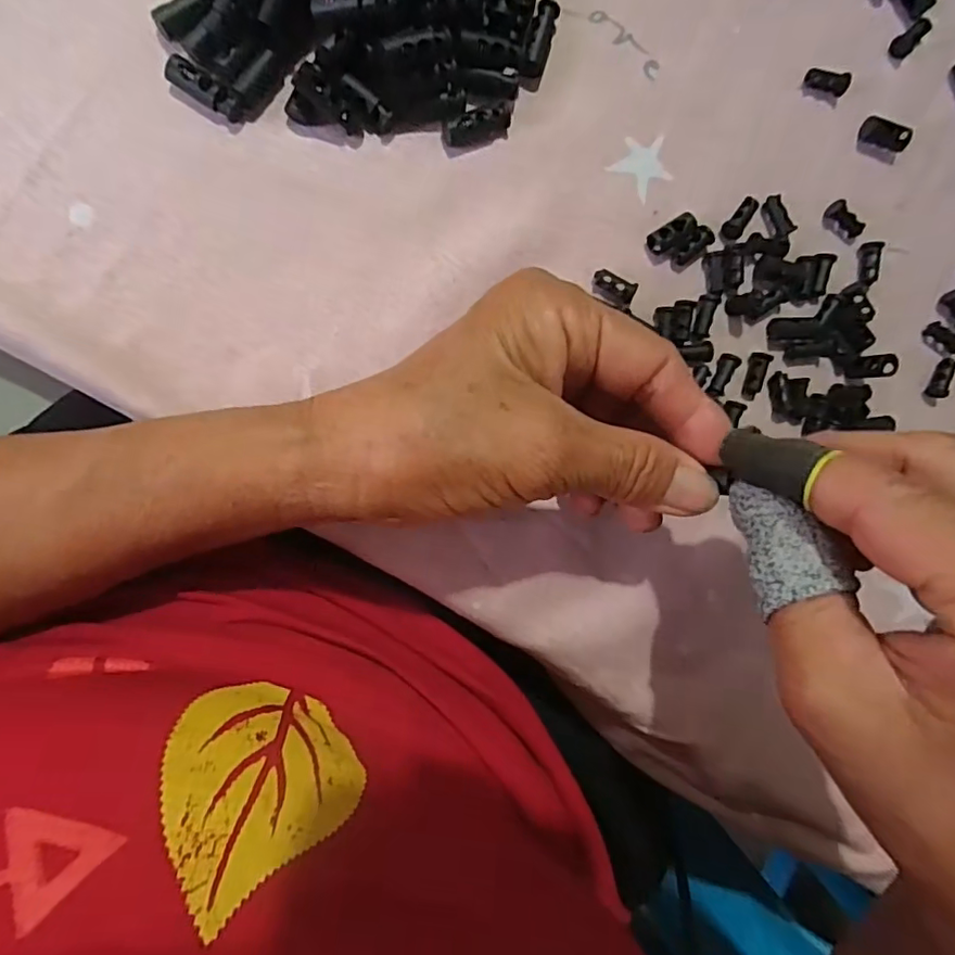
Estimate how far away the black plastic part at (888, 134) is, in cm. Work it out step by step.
Edges: (860, 126), (909, 142)
True span ≈ 2.1 cm
Span in pixels = √((909 − 860)² + (142 − 126)²) = 52 px
Focal length ≈ 610 px
Distance = focal length × true span / span in pixels = 610 × 2.1 / 52 = 24.6 cm
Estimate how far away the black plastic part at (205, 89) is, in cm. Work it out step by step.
Edges: (164, 66), (245, 121)
True span ≈ 3.3 cm
Span in pixels = √((245 − 164)² + (121 − 66)²) = 98 px
Distance = focal length × true span / span in pixels = 610 × 3.3 / 98 = 20.5 cm
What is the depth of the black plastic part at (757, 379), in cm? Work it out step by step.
Edges: (763, 352), (745, 400)
True span ≈ 2.1 cm
Span in pixels = √((763 − 745)² + (400 − 352)²) = 51 px
Distance = focal length × true span / span in pixels = 610 × 2.1 / 51 = 25.1 cm
